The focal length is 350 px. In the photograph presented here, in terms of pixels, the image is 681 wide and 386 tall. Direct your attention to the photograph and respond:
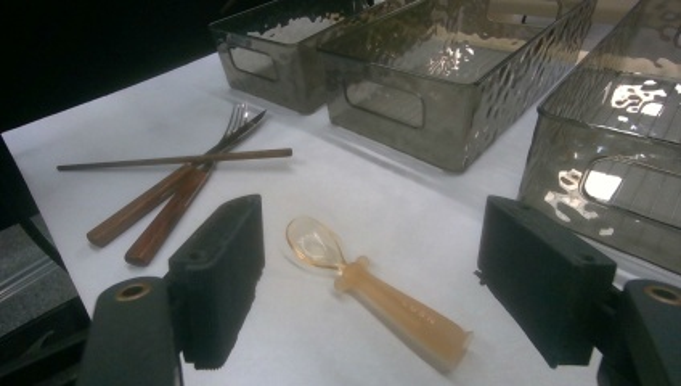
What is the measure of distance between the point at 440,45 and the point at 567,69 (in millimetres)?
154

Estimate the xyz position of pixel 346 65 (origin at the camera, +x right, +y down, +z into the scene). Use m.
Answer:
(0.005, -0.107, 0.292)

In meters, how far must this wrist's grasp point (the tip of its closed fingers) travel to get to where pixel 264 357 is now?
0.122

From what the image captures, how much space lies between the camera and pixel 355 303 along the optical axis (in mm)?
206

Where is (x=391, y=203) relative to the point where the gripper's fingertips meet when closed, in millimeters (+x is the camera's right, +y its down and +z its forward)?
(30, 1, 152)

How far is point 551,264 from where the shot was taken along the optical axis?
2.90 inches

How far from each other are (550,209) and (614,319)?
0.180 meters

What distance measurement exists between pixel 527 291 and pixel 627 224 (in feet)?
0.533

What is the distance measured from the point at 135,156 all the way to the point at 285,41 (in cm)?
26.4

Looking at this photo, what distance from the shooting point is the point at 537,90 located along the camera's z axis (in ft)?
1.081

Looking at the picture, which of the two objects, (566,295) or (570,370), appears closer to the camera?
(566,295)

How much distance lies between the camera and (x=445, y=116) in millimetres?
251

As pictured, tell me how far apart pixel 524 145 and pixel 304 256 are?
0.209 m

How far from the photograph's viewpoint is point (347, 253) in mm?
234

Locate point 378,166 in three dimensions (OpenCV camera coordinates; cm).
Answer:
(3.3, -2.3, 29.8)

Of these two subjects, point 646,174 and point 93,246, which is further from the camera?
point 93,246

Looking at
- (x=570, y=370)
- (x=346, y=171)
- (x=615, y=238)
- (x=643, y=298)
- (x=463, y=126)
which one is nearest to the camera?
(x=643, y=298)

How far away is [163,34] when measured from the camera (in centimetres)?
101.4

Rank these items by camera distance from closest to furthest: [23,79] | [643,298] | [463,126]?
[643,298]
[463,126]
[23,79]

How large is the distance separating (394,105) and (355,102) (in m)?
0.044

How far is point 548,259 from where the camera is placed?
0.245 feet

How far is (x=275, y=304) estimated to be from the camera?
21.1 cm

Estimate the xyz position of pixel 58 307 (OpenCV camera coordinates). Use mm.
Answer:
(-317, 129, 390)

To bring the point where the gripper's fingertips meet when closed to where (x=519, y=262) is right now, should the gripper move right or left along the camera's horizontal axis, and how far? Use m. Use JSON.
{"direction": "right", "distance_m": 0.035}

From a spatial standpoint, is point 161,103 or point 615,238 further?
point 161,103

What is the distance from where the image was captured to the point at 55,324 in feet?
1.202

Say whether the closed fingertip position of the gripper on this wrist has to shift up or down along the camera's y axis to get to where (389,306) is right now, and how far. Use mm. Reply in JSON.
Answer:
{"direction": "down", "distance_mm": 56}
